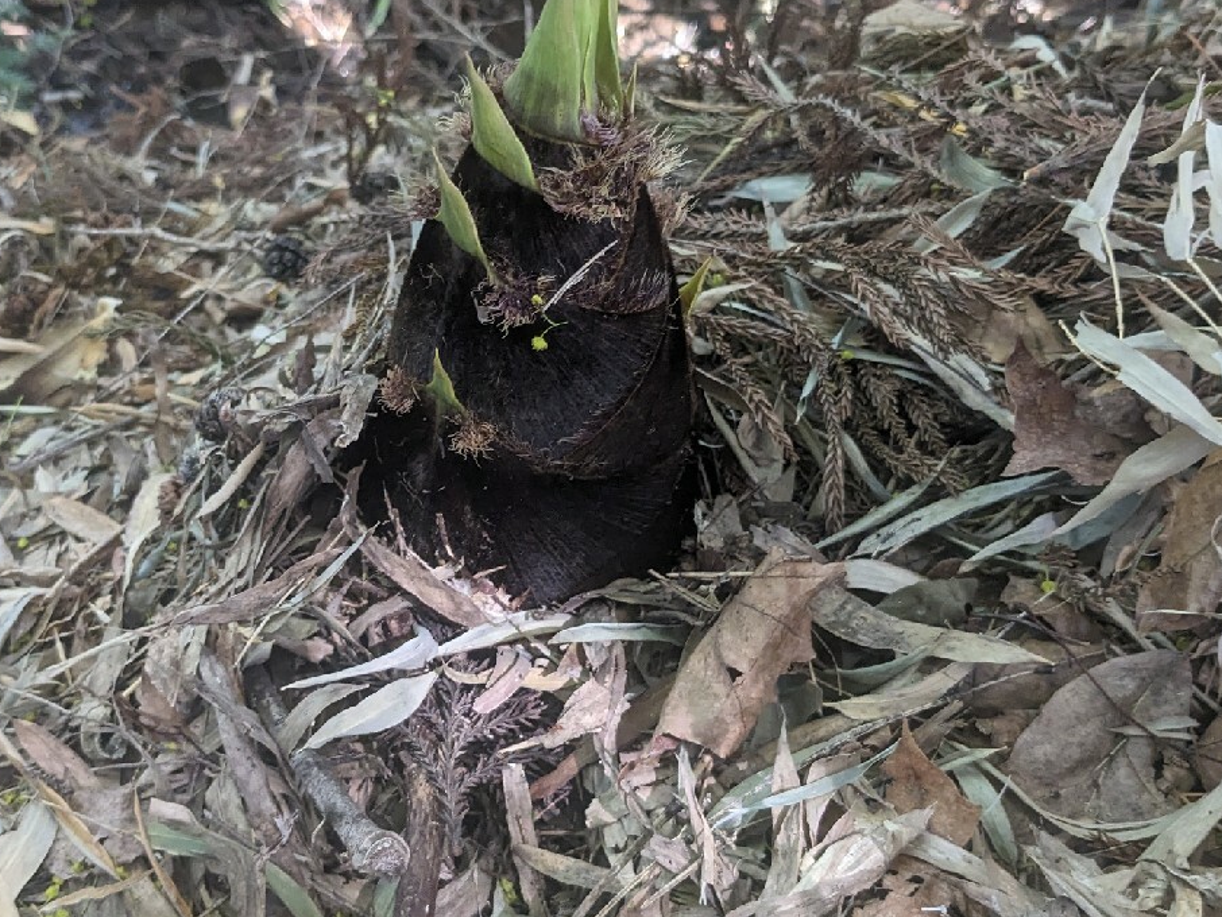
### Grasp planning: width of the small green bud at (497, 134)? [inches] Just the number.
0.6

### If I'm looking through this camera, how far away is the small green bud at (497, 134)? [inches] Just the number.
18.7

### camera to the brown withered leaf at (747, 654) distance pls
[inches] Just the number.
21.9

### Width of the thin stick at (332, 793) please. [inches] Just the number.
0.6

### What's the real length of the small green bud at (497, 134), longest dimension? [inches] Just the number.
1.9

### So how far is the thin stick at (332, 793) from the brown withered leaf at (747, 654)? [inches] Just the number.
6.8

### How far back from the lens is the hairy bamboo sheath? [inches] Just the number.
20.1

